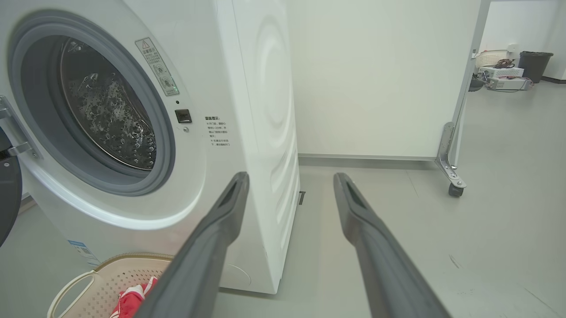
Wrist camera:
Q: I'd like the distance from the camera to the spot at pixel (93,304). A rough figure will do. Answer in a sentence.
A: From the lens, the spot at pixel (93,304) is about 49 cm away.
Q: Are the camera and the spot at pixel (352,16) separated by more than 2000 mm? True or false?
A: false
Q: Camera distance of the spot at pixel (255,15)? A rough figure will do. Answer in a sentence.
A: The z-distance from the camera to the spot at pixel (255,15) is 36 cm.
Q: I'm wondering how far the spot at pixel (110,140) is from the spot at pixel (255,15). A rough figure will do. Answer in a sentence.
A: The spot at pixel (255,15) and the spot at pixel (110,140) sit about 46 cm from each other.
